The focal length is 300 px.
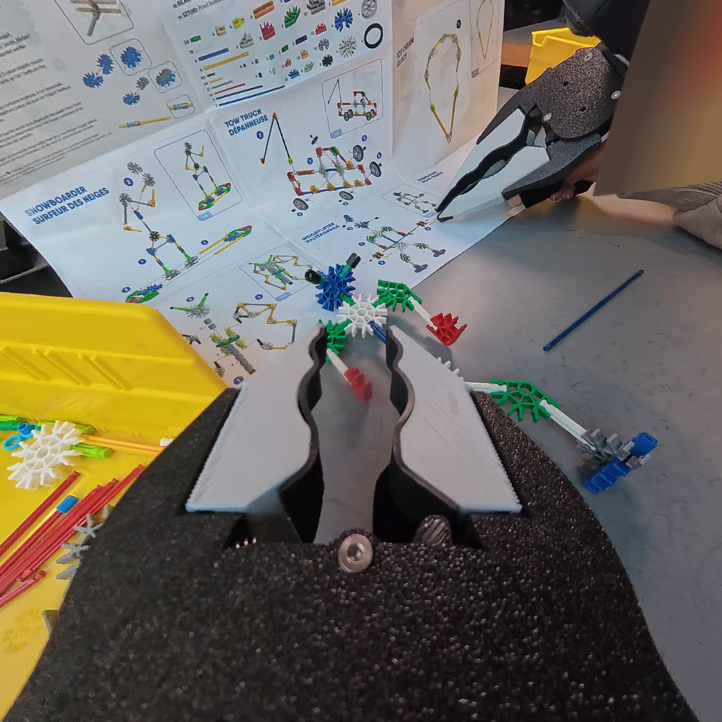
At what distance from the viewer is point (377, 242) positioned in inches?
12.26

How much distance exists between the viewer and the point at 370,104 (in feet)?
1.070

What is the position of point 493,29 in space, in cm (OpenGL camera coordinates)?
(15.7, 39.2, -35.8)

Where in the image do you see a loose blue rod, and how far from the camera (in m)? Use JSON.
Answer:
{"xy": [592, 310], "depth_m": 0.236}

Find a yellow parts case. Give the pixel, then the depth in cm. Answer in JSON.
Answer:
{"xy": [97, 371], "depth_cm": 13.9}

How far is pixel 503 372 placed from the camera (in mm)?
210

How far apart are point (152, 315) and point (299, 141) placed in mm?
301

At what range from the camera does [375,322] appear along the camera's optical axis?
0.221 meters

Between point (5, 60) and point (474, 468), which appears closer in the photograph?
point (474, 468)

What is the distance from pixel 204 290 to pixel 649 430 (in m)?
0.341

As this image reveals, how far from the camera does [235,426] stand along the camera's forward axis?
82 mm

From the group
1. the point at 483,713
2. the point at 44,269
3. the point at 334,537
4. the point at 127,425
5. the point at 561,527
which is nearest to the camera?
the point at 483,713

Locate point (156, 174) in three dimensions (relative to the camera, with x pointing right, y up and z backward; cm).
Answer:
(-18.8, 17.2, -27.9)

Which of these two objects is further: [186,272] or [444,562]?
[186,272]

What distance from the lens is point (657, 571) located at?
0.139m

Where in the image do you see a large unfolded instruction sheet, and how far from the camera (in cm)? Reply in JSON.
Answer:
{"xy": [242, 156], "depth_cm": 30.4}

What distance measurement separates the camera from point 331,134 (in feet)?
1.087

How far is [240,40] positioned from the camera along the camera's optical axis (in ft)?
0.761

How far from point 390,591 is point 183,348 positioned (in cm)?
11.5

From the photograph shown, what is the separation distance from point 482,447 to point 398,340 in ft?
0.185
